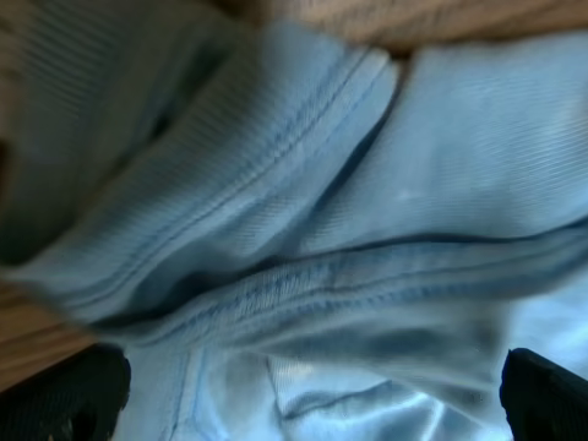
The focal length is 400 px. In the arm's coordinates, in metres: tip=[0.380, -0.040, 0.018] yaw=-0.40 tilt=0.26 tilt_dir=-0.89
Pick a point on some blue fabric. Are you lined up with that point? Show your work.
Blue fabric: at (322, 227)
Where the gripper would land: (294, 300)
Gap right in the image ≈ 0.008 m
Gap up in the image ≈ 0.022 m
Image right, in the arm's axes = (cos(yaw), sin(yaw)) = (cos(-0.40), sin(-0.40)) = (0.921, -0.389)
Image up, in the arm's axes = (-sin(yaw), cos(yaw)) = (0.389, 0.921)
Move = gap right * image right + gap up * image up = 0.008 * (0.921, -0.389) + 0.022 * (0.389, 0.921) = (0.016, 0.017) m
Goal = tip + move = (0.380, -0.040) + (0.016, 0.017) = (0.396, -0.023) m
Length of the move = sqrt(0.016^2 + 0.017^2) = 0.023 m
Lined up (within 0.02 m)? 0.023 >= 0.02, so no
